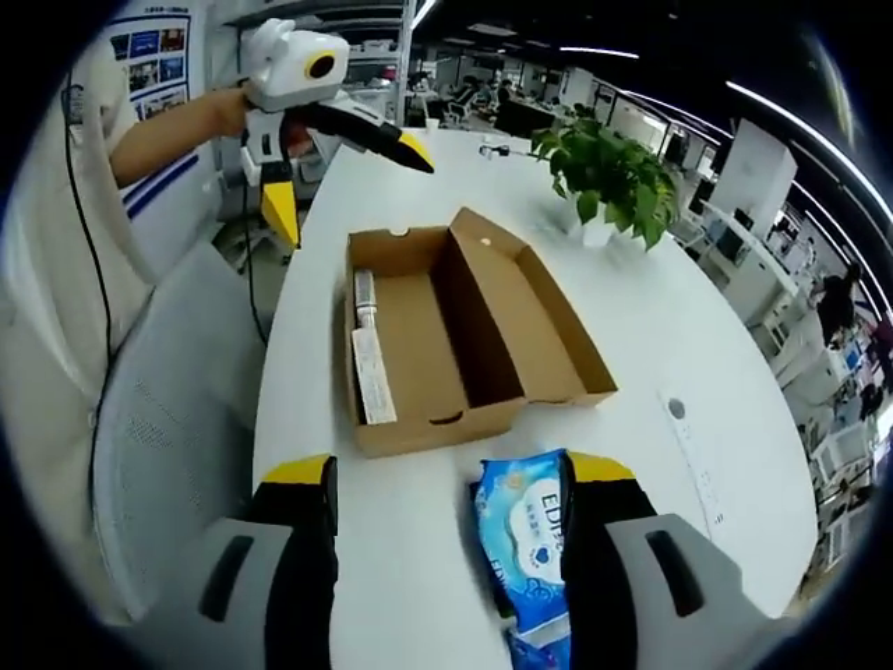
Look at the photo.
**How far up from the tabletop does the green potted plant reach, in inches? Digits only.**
10.5

